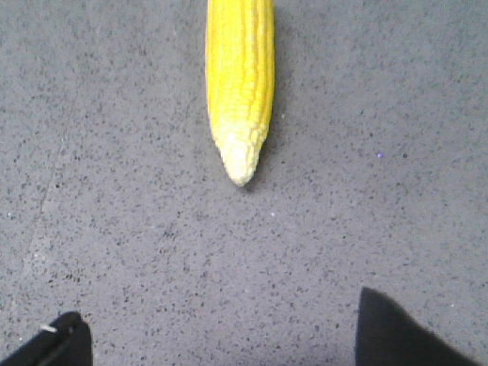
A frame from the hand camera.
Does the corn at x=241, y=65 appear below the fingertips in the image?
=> no
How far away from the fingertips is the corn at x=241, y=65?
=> 22.5 centimeters
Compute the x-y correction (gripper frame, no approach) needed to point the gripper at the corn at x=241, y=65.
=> right 1.0 centimeters; up 5.6 centimeters
